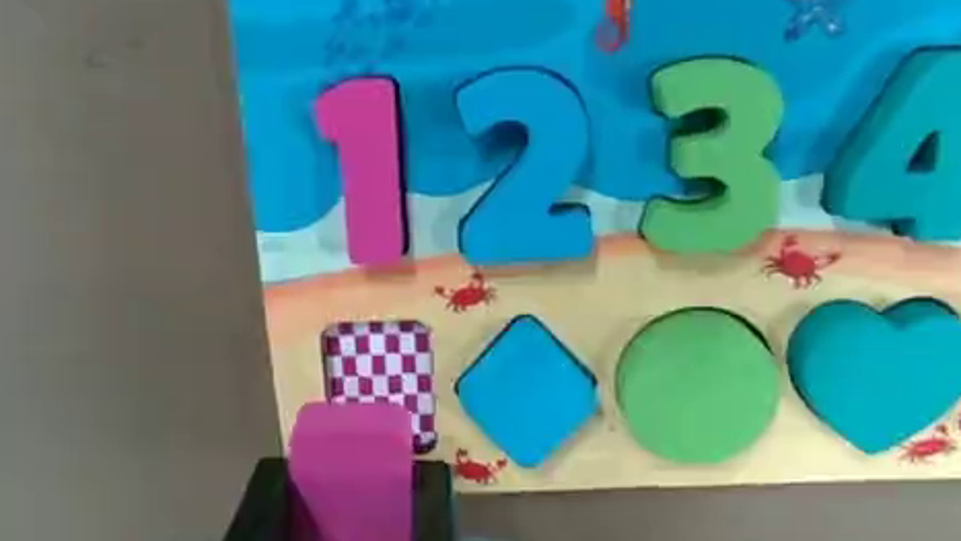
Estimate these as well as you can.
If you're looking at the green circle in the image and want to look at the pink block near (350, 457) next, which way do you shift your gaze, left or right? left
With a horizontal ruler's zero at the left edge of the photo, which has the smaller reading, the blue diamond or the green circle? the blue diamond
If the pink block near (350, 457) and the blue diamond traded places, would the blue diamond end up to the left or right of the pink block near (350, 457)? left
